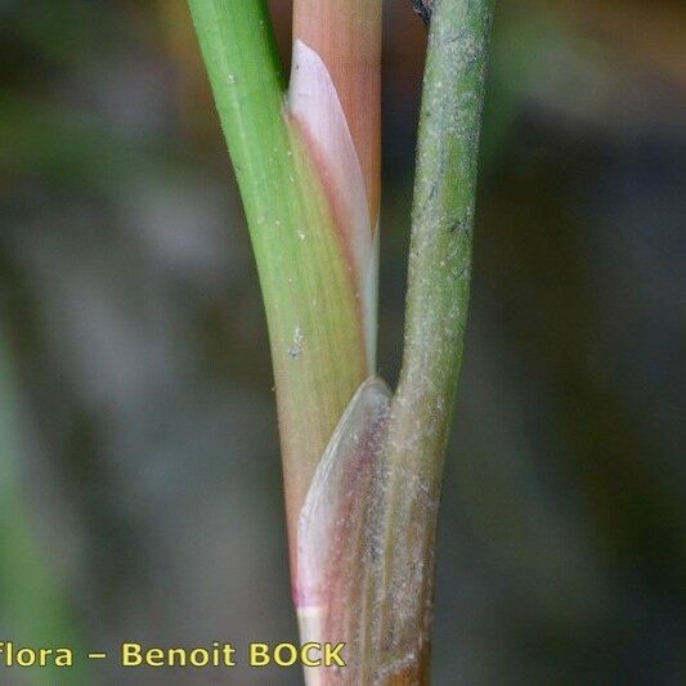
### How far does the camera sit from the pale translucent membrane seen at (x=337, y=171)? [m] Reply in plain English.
The range from the camera to the pale translucent membrane seen at (x=337, y=171) is 0.045 metres.

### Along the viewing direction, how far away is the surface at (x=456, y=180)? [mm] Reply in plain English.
The distance between the lens and the surface at (x=456, y=180) is 42 millimetres.

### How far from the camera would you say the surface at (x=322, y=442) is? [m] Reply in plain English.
The distance from the camera to the surface at (x=322, y=442) is 0.045 metres.

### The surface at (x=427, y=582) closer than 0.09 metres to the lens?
Yes.

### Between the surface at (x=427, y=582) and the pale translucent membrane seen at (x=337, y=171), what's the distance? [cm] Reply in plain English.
distance from the surface at (x=427, y=582) to the pale translucent membrane seen at (x=337, y=171) is roughly 1.5 centimetres

